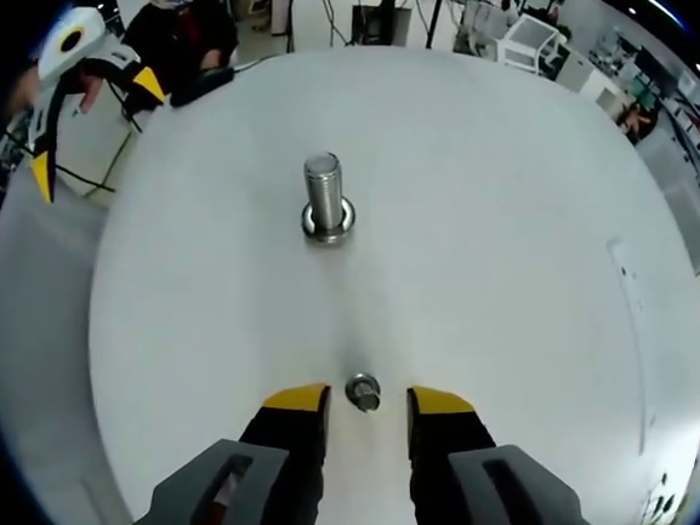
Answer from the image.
depth of point 402,149: 22 cm.
distance camera to point 154,325: 16 cm.
larger camera distance point 512,176 or point 182,298: Point 512,176.
nearer to lens (point 280,125 / point 286,254): Point 286,254.
